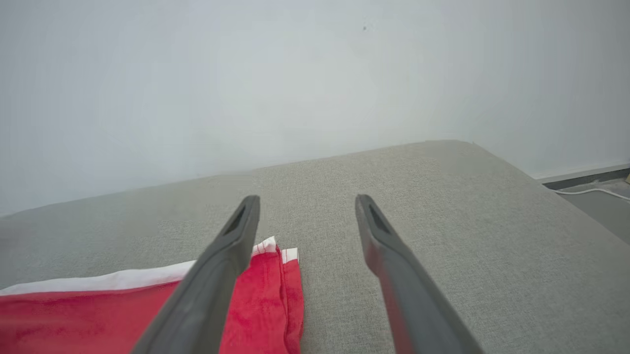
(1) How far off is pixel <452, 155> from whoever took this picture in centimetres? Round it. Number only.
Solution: 40
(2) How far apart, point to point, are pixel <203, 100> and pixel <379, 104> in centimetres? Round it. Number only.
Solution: 40
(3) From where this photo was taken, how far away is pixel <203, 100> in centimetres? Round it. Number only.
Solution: 53
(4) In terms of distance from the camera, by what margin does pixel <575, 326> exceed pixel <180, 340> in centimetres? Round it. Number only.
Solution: 11
